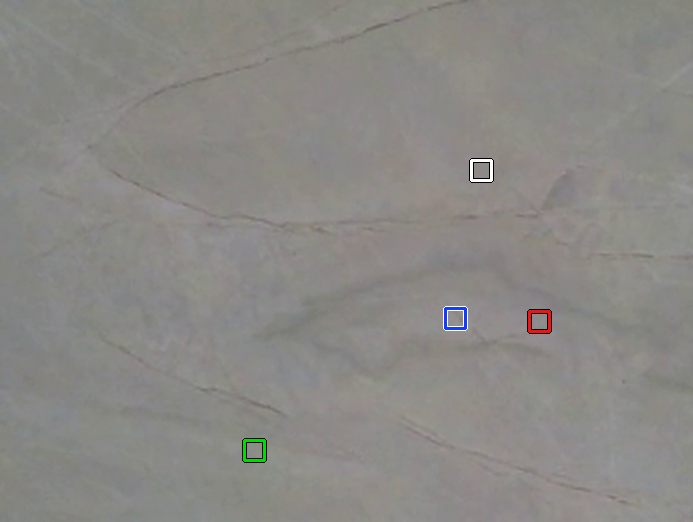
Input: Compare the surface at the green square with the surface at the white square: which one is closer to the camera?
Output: The surface at the white square.
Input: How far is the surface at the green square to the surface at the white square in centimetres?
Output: 11.5 cm.
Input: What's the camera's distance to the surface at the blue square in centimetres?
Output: 20.5 cm.
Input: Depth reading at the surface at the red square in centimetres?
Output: 20.1 cm.
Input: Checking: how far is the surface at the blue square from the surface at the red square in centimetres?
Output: 2.0 cm.
